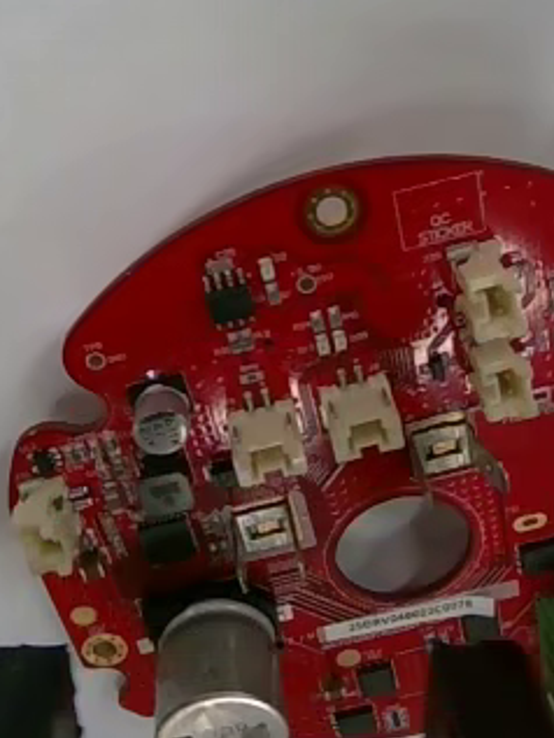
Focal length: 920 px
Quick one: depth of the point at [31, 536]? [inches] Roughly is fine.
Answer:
4 in
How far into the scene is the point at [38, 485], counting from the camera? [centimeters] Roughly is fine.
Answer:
11 cm
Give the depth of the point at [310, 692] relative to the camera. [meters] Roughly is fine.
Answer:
0.14 m
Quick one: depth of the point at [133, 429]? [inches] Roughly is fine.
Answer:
4 in
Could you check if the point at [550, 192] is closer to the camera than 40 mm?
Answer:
no
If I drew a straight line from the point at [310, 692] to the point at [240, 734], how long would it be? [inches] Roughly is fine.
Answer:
1 in
